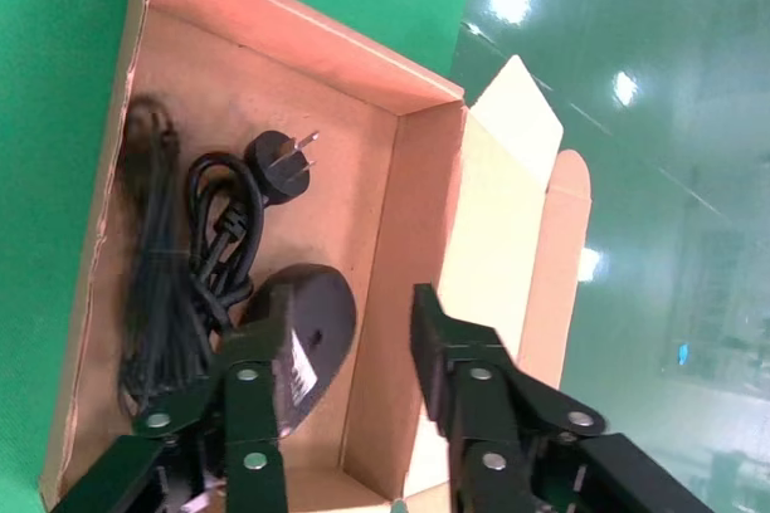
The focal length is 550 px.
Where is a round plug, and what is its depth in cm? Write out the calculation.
Position in the image: (277, 161)
Edge pixels: (279, 203), (282, 134)
Size in the image = sqrt((282 - 279)**2 + (203 - 134)**2) = 69 px
True size ~ 3.3 cm
Distance from the camera = focal length * true size / size in the image = 550 * 3.3 / 69 = 26.3 cm
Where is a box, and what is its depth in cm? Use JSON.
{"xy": [247, 62], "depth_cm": 26.5}
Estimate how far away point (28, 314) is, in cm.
22.7
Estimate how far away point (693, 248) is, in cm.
60.9
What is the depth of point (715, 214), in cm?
63.5
